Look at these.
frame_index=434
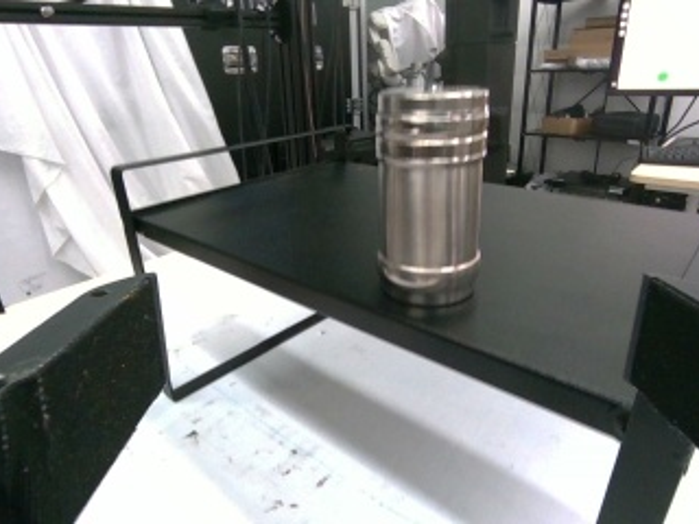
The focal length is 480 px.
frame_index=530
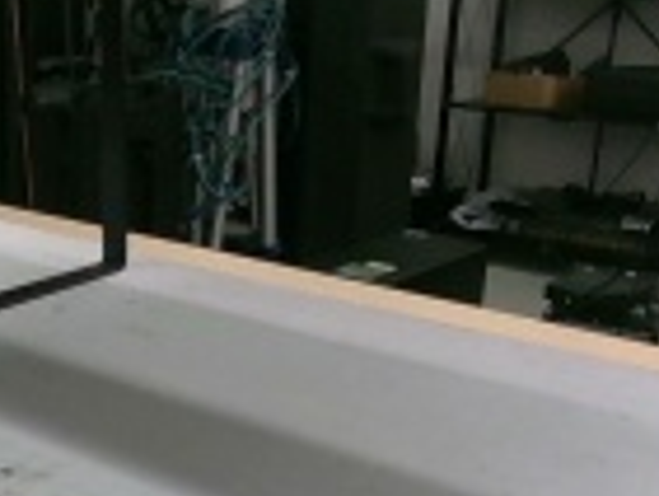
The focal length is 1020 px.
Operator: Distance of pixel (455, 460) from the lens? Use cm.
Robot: About 30.9 centimetres from the camera.
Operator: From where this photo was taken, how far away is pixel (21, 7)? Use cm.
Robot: Somewhere near 142.4 centimetres.
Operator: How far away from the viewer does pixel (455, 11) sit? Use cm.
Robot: The depth is 334.3 centimetres.
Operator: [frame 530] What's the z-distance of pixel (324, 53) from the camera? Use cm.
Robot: 244.5 centimetres or so.
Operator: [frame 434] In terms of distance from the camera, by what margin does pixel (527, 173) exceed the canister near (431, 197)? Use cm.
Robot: Pixel (527, 173) sits 308.2 centimetres further back.
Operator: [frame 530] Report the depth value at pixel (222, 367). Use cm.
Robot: Approximately 36.6 centimetres.
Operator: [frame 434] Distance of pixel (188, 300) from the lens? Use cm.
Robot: It's about 52.8 centimetres away.
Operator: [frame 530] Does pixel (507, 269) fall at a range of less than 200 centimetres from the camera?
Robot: no
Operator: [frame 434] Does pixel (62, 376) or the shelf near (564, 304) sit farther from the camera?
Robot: the shelf near (564, 304)
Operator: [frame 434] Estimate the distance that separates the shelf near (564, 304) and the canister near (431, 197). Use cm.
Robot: Roughly 6.9 centimetres in a straight line.
